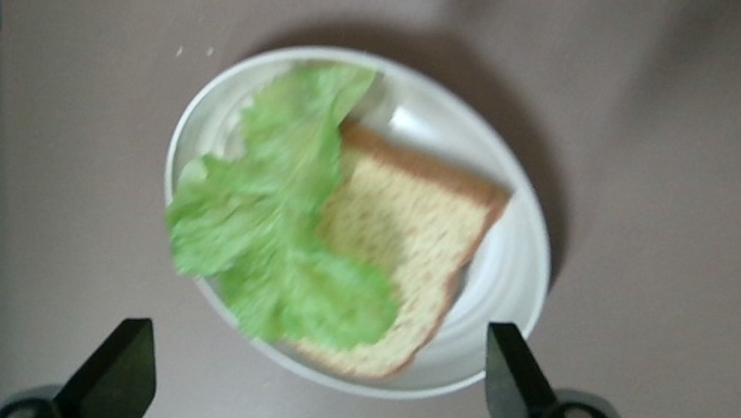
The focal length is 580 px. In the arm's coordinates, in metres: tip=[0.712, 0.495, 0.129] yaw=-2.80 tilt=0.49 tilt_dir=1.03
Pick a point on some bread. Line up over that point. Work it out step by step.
Bread: at (406, 212)
Going straight down, the gripper lands at: (434, 158)
Offset right in the picture ≈ -0.010 m
Offset up in the picture ≈ -0.024 m
Picture right, in the arm's axes = (cos(yaw), sin(yaw)) = (cos(-2.80), sin(-2.80)) = (-0.942, -0.335)
Picture up, in the arm's axes = (-sin(yaw), cos(yaw)) = (0.335, -0.942)
Move = offset right × picture right + offset up × picture up = -0.010 × (-0.942, -0.335) + (-0.024) × (0.335, -0.942) = (0.001, 0.026) m
Target = tip + move = (0.712, 0.495) + (0.001, 0.026) = (0.713, 0.521) m
Length of the move = √(0.001² + 0.026²) = 0.026 m
Lined up to begin with (within 0.02 m)? 0.026 ≥ 0.02, so no
